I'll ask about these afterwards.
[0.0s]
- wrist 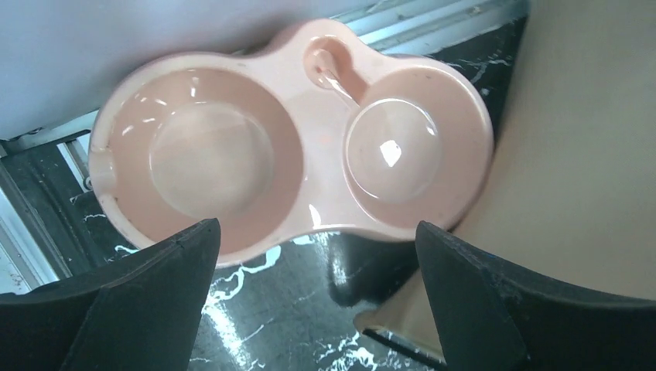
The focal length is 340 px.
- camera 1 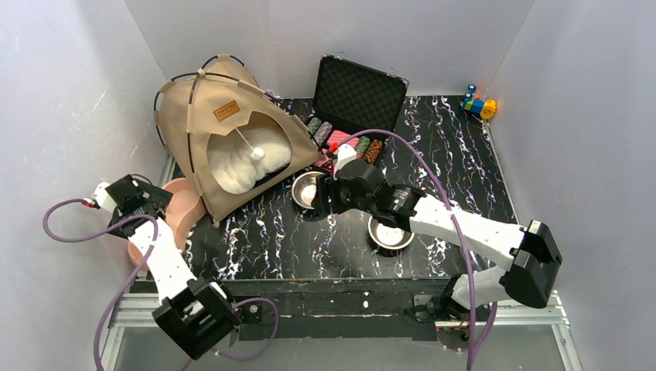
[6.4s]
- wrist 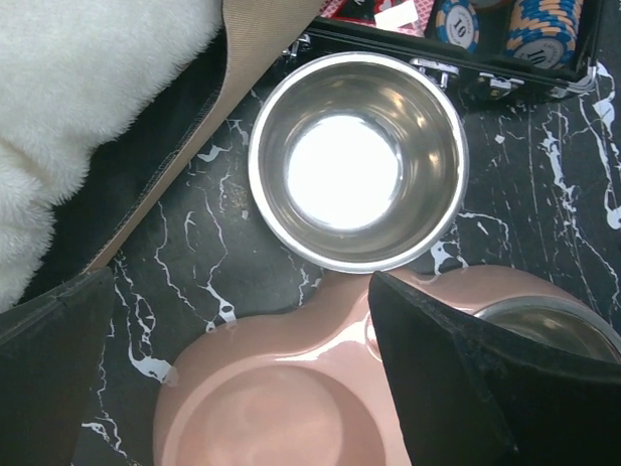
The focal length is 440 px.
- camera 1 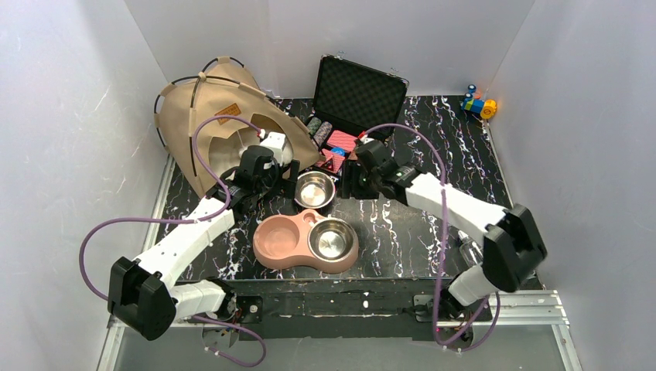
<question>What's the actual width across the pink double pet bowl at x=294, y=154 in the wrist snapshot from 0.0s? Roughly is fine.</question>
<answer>14 centimeters</answer>
